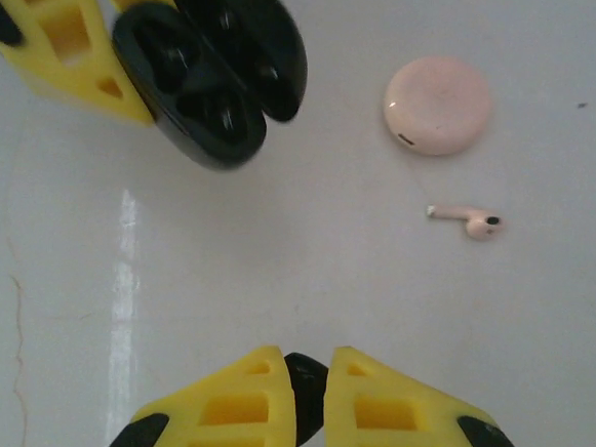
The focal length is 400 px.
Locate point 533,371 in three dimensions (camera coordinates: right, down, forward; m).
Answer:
(0.100, 0.063, 0.167)

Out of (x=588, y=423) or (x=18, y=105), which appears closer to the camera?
(x=588, y=423)

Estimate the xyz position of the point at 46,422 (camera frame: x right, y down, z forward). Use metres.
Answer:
(-0.104, 0.083, 0.167)

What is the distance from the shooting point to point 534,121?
20.1cm

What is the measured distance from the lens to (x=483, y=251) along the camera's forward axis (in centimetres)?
18.2

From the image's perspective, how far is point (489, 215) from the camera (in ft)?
0.567

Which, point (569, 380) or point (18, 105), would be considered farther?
point (18, 105)

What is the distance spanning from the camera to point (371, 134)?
20.1 centimetres

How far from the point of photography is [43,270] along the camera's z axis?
186 millimetres

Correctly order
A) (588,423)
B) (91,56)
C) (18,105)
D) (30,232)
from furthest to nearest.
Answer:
(18,105), (30,232), (588,423), (91,56)

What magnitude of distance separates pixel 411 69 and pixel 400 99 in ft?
0.056

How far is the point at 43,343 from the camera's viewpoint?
176mm

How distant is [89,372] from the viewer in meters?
0.172

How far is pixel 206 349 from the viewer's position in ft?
0.570

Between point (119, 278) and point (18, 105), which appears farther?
point (18, 105)

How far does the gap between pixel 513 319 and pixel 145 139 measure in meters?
0.193

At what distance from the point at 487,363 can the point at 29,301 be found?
204 mm

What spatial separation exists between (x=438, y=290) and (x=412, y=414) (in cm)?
11.9

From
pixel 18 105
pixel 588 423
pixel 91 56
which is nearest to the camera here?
pixel 91 56

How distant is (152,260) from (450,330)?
137mm

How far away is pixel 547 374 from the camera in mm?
166

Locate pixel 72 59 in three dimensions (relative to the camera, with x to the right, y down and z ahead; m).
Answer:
(-0.056, -0.041, 0.101)

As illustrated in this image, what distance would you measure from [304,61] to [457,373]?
0.460ft
